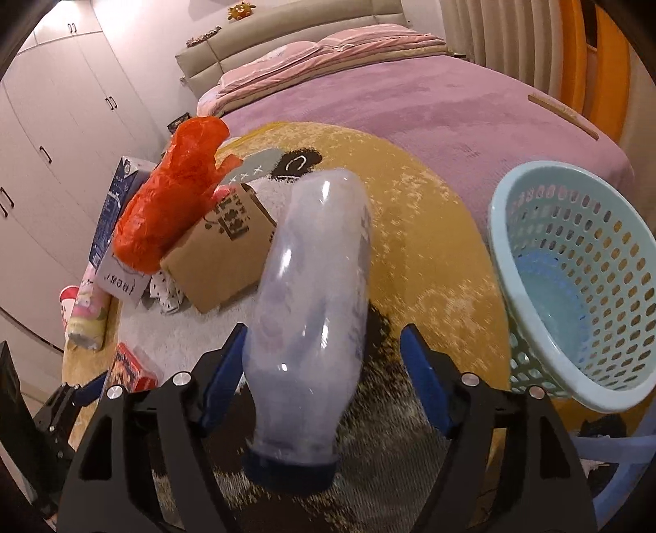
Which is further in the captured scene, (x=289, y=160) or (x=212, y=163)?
(x=289, y=160)

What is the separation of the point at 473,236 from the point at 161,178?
0.205 metres

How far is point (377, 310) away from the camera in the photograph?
0.139m

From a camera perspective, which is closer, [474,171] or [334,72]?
[474,171]

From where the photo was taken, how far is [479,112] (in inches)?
22.69

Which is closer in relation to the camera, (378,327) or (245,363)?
(245,363)

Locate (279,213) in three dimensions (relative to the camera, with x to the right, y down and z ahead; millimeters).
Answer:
(-40, -44, 205)

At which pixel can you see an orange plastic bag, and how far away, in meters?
(176,205), 0.136 meters

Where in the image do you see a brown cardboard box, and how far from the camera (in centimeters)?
[222,263], 15.4 centimeters

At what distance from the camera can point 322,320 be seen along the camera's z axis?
0.337ft

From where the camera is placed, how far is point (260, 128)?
1.040ft

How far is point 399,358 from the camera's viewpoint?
0.400 feet

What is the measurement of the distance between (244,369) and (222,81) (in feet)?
5.810

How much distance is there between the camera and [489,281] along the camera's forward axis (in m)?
0.128

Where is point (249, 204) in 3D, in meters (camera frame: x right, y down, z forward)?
(-0.049, -0.039, 0.150)

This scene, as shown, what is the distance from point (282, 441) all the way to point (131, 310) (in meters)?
0.230

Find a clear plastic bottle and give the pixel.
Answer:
(312, 312)

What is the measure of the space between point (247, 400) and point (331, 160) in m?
0.211

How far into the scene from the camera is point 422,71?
35.92 inches

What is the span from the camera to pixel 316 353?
0.096 metres

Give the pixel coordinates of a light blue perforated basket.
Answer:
(529,287)
